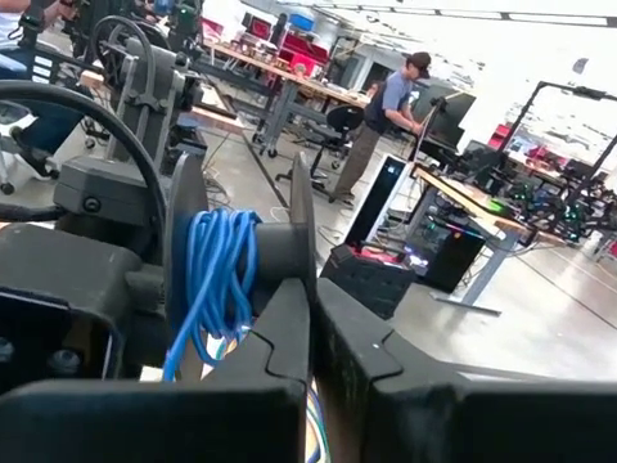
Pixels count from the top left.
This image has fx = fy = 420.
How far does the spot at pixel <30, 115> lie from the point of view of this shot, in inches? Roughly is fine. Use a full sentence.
The z-distance from the camera to the spot at pixel <30, 115> is 80 in.
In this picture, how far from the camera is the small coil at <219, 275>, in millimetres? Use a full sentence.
The range from the camera to the small coil at <219, 275> is 118 mm.
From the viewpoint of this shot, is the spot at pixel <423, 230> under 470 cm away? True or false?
True
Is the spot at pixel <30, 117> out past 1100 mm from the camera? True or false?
True
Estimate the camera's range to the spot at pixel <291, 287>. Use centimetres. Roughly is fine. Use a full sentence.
The depth of the spot at pixel <291, 287> is 10 cm.
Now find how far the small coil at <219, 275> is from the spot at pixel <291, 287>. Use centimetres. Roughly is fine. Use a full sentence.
In the real scene, the spot at pixel <291, 287> and the small coil at <219, 275> are separated by 3 cm, point to point.
